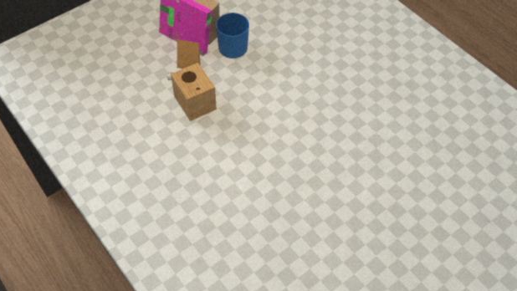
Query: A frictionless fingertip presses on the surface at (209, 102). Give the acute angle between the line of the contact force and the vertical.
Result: About 90 degrees.
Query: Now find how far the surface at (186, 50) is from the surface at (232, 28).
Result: About 10.9 centimetres.
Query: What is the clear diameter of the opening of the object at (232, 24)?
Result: About 5.8 centimetres.
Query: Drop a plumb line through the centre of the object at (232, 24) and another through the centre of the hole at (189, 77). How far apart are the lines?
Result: About 14.7 centimetres.
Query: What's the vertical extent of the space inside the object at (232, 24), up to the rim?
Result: About 5.7 centimetres.
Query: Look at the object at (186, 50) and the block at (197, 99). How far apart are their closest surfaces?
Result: About 3.4 centimetres.
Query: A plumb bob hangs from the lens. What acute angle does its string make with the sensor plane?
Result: About 56 degrees.
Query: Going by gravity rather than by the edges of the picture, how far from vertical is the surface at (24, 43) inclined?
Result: About 90 degrees.
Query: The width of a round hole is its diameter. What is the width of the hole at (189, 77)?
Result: About 2.6 centimetres.
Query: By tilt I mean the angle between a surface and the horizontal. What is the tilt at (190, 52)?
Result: About 71 degrees.
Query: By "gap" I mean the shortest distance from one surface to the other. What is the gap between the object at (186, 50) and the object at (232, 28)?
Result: About 4.3 centimetres.
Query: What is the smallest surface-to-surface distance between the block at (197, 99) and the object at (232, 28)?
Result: About 8.1 centimetres.
